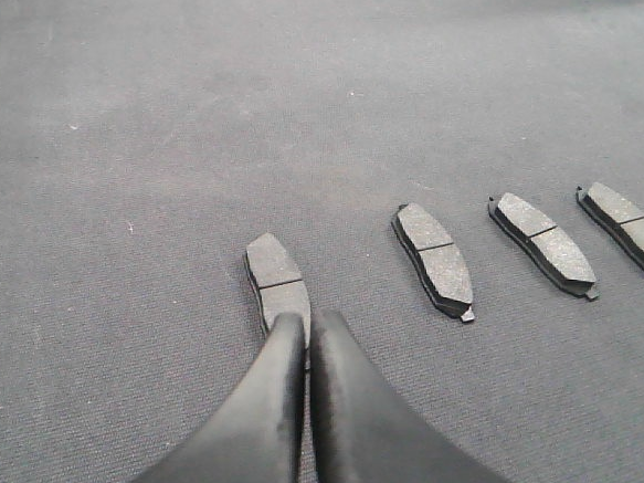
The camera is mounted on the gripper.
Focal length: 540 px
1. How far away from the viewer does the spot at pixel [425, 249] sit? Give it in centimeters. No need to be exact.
42 centimeters
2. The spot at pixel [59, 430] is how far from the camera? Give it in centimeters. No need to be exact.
32 centimeters
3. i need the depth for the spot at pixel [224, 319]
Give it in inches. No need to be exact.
15 inches
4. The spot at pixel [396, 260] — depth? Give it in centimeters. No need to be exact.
43 centimeters
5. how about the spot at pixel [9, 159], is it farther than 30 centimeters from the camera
yes
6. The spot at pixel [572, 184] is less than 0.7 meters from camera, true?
yes
